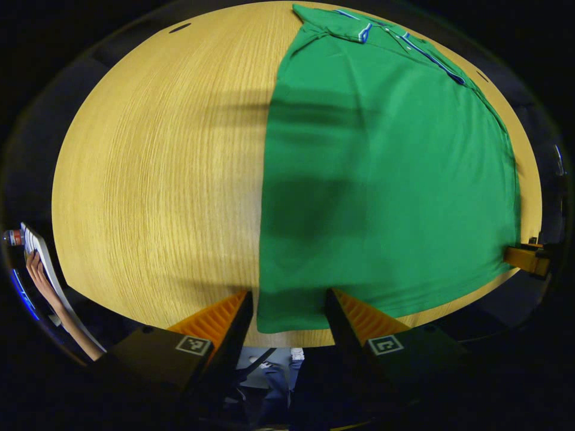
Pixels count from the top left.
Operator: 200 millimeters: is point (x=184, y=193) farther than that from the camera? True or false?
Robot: False
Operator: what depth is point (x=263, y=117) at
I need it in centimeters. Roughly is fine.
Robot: Around 15 centimeters
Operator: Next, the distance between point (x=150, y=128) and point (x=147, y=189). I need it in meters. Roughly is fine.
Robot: Around 0.08 meters
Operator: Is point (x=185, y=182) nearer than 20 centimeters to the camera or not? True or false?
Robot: True
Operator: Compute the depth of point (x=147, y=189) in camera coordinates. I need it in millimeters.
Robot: Around 151 millimeters
